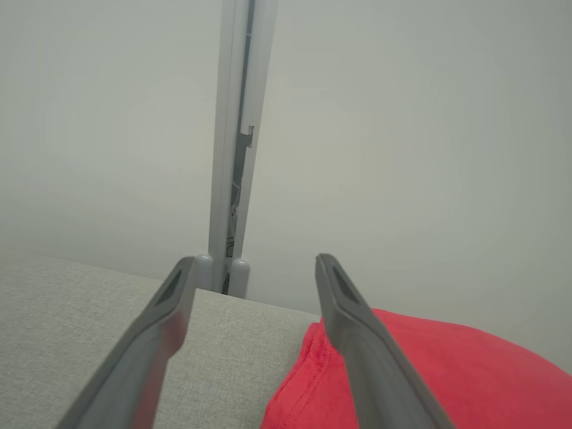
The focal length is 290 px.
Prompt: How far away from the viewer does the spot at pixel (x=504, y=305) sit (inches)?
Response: 21.5 inches

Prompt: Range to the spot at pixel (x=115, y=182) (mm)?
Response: 536 millimeters

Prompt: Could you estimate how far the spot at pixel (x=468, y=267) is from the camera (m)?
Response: 0.532 meters

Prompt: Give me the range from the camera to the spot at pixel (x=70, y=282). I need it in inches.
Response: 11.5 inches

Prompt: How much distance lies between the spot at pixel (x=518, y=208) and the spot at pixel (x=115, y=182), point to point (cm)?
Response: 68.8 centimeters

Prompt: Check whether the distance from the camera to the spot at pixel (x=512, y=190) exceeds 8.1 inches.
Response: yes

